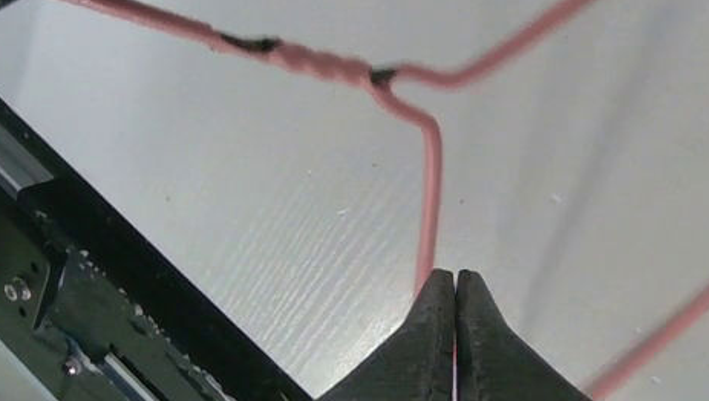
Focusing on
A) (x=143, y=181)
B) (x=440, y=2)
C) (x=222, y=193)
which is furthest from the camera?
(x=143, y=181)

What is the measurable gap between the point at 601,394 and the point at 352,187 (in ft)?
0.399

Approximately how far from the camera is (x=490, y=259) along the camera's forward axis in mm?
237

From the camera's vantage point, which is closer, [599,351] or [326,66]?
[599,351]

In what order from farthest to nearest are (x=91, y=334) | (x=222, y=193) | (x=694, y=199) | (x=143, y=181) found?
(x=91, y=334), (x=143, y=181), (x=222, y=193), (x=694, y=199)

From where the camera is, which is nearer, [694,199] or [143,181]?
[694,199]

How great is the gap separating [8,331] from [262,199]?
0.236 meters

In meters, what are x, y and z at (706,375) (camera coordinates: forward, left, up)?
(0.204, -0.117, -0.059)

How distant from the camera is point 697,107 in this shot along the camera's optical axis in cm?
18.0

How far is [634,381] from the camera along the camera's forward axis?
0.219 meters

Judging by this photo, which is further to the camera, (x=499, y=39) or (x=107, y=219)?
(x=107, y=219)

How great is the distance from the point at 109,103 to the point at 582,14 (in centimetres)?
22.3

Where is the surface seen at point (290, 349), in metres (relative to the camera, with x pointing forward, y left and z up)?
(0.313, 0.028, -0.069)

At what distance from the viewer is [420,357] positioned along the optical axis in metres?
0.093

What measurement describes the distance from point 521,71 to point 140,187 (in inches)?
7.91

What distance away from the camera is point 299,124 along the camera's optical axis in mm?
266

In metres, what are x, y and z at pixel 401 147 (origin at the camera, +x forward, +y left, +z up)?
(0.243, -0.018, 0.019)

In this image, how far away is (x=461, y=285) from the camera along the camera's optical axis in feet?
0.430

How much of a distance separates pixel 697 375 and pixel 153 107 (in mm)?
247

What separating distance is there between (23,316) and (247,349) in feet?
0.521

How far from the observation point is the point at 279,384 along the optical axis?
33.1 cm

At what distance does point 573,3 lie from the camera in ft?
0.628

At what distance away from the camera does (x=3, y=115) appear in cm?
37.8
